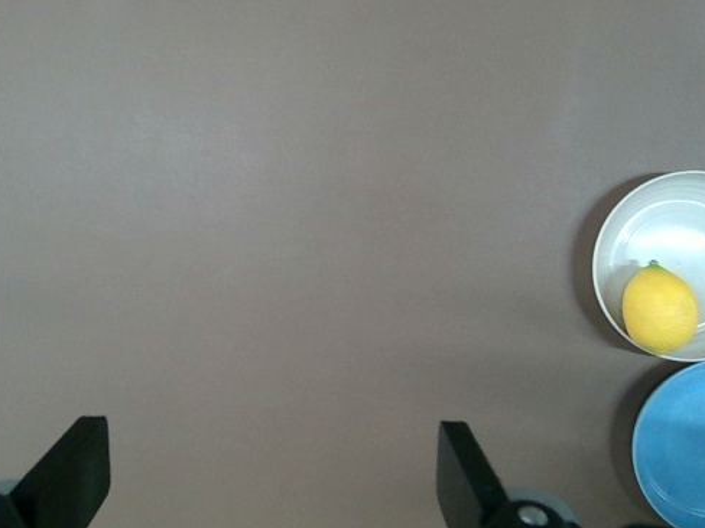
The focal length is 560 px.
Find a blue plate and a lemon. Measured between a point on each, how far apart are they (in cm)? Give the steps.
Blue plate: pixel (701, 424), depth: about 59.3 cm
Lemon: pixel (659, 302), depth: about 54.3 cm
Gap in the image plane: about 15.7 cm
Depth gap = 59.3 - 54.3 = 5.0 cm
Distance = sqrt(gap in the image plane^2 + depth gap^2) = sqrt(15.7^2 + 5.0^2) = 16.5 cm
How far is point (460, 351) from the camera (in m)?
0.613
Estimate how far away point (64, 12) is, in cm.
62.8
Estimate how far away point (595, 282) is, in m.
0.579
